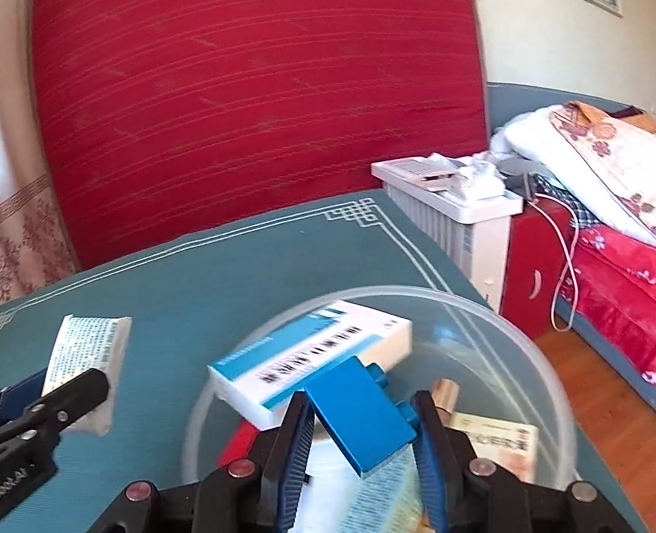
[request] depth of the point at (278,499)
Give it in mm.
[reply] ~68 millimetres
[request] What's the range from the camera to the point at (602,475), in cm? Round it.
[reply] ~14 centimetres
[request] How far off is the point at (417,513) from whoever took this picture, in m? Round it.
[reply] ~0.13 metres
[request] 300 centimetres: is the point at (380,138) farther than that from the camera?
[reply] no
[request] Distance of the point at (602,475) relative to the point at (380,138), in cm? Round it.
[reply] ~125 centimetres
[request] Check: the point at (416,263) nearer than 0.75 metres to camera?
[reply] yes
